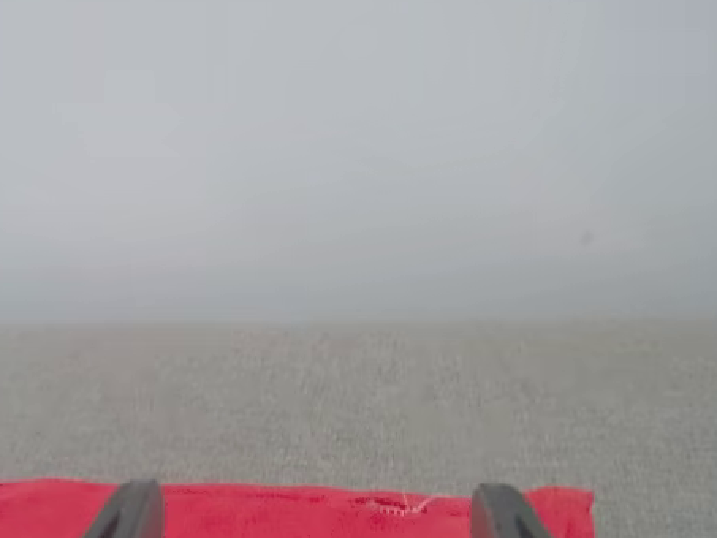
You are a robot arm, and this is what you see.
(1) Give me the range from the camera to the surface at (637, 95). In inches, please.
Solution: 19.5 in
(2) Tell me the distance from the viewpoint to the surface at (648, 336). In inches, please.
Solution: 15.2 in
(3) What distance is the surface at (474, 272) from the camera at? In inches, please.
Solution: 22.4 in
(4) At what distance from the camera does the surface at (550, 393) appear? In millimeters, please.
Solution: 346 mm
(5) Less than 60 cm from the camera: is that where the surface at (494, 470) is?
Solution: yes
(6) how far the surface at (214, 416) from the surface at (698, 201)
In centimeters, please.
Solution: 36.0 cm
